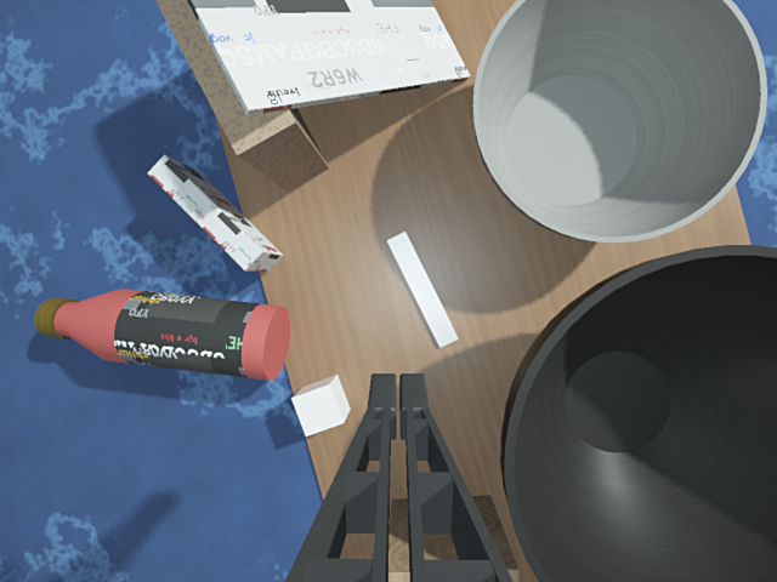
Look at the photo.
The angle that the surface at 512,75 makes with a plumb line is 33 degrees.
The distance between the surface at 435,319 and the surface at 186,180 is 20.3cm.
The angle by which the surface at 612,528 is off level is 51 degrees.
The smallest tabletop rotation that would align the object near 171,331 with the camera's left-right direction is 6 degrees.
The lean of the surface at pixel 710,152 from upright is 22 degrees.
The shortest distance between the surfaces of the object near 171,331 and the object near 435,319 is 9.2cm.
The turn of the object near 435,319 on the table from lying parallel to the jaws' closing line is 64 degrees.
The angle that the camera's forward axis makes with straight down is 4 degrees.
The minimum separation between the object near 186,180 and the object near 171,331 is 2.3cm.
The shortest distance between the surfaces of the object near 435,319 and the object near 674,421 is 6.0cm.
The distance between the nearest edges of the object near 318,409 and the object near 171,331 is 1.9cm.
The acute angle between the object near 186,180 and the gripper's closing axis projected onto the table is 45 degrees.
